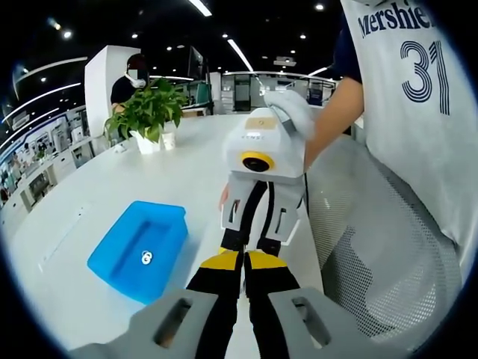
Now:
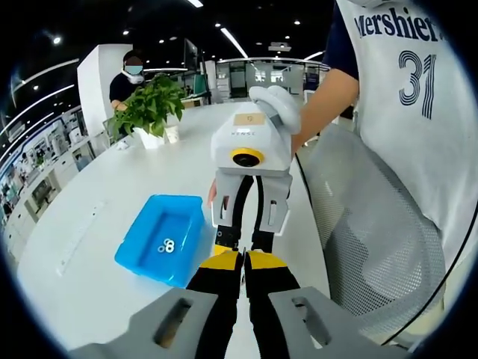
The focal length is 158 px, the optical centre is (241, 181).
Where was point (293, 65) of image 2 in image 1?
[298, 80]
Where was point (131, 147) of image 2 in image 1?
[127, 151]
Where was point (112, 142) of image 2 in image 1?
[112, 145]
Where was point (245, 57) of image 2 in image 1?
[250, 71]
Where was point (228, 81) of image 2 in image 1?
[232, 94]
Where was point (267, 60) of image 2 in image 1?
[271, 75]
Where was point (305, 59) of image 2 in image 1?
[310, 75]
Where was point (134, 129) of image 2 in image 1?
[131, 132]
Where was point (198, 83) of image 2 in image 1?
[201, 92]
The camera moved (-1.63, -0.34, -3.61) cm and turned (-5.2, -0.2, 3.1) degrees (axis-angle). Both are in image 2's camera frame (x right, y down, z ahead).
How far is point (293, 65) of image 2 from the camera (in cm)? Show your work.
Same point in image 1: (298, 80)
Lens distortion: too large to triangulate
Estimated depth: about 455.5 cm
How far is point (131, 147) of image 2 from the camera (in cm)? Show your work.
Same point in image 1: (127, 151)
Lens distortion: too large to triangulate
Estimated depth: about 73.3 cm
